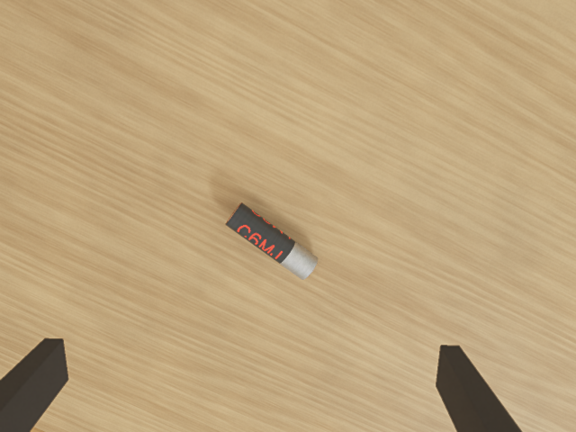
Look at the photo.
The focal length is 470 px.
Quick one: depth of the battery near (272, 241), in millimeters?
239 mm.

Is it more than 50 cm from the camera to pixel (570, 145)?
No.

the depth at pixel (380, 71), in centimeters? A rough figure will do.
23 cm.

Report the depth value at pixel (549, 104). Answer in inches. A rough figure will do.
9 in.

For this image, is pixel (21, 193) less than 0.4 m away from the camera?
Yes.

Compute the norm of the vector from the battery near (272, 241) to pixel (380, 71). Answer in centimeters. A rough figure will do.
10 cm.

